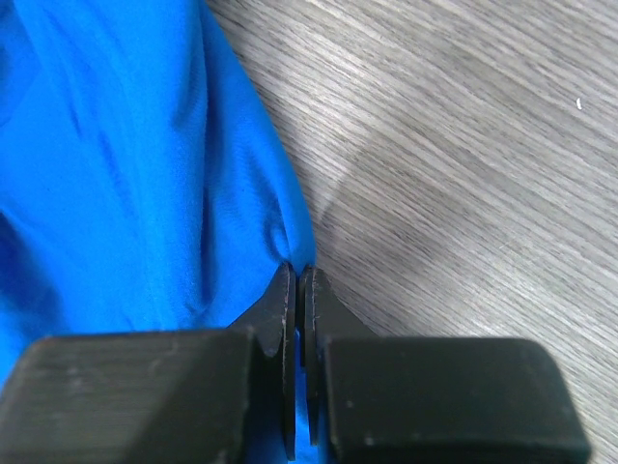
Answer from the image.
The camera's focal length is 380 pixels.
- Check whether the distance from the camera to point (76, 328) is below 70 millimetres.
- no
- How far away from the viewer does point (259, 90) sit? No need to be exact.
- ~139 millimetres
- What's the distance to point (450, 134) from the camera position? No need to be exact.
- ~125 millimetres
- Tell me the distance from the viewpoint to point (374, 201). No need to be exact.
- ~138 millimetres
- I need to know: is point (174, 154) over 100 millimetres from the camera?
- yes
